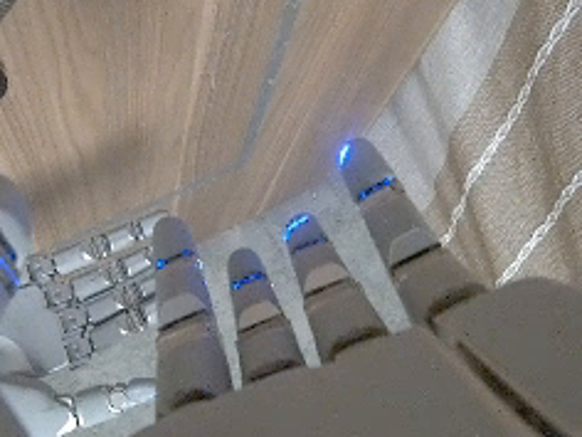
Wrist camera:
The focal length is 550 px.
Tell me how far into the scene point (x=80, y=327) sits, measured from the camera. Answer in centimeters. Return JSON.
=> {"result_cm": 38.2}
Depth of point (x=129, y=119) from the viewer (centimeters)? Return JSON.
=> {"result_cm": 45.6}
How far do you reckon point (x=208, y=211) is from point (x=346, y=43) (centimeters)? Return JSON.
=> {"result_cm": 29.1}
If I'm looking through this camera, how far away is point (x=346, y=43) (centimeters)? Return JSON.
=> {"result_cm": 56.1}
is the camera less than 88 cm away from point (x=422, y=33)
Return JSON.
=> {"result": true}
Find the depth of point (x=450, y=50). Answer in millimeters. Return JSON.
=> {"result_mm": 673}
